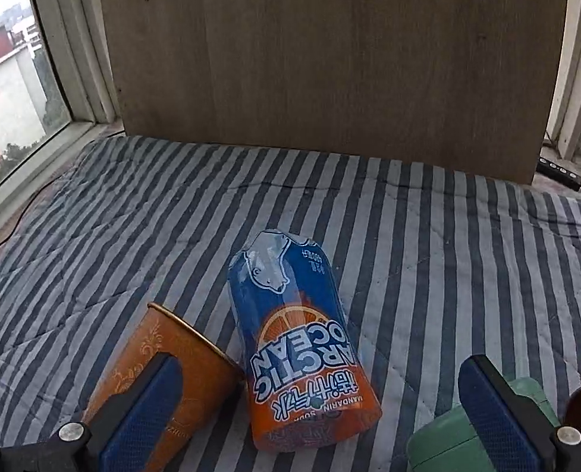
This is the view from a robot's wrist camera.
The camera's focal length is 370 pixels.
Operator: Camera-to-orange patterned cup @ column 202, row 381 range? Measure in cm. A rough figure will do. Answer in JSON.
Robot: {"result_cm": 18}
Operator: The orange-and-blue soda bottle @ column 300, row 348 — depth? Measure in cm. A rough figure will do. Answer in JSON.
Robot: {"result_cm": 17}
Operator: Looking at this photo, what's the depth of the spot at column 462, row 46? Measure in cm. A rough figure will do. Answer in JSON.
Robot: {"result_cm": 29}
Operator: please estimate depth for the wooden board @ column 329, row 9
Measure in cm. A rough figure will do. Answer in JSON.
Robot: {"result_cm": 31}
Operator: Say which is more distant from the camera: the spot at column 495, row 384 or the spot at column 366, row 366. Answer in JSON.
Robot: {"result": "spot at column 366, row 366"}
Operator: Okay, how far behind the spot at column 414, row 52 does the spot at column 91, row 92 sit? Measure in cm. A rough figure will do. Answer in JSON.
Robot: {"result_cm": 23}
